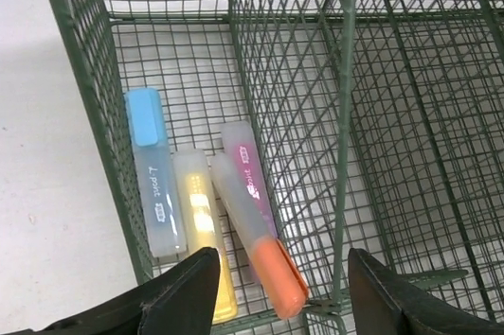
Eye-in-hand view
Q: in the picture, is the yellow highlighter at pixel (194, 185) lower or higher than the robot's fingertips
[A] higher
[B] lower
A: A
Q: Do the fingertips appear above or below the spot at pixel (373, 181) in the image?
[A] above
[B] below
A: B
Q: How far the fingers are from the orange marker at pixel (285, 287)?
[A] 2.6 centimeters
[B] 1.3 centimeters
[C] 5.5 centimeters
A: C
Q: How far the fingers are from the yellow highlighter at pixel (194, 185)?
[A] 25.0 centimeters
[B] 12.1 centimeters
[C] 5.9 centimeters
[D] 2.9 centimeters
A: B
